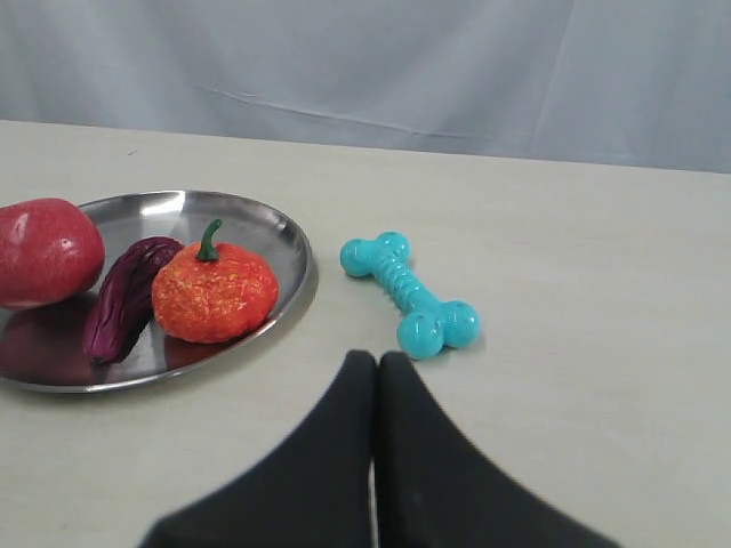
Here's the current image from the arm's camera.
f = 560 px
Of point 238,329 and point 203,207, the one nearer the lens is point 238,329.
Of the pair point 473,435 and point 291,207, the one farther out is point 291,207.
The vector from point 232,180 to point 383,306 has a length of twenty-seven centimetres.
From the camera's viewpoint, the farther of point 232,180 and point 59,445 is point 232,180.
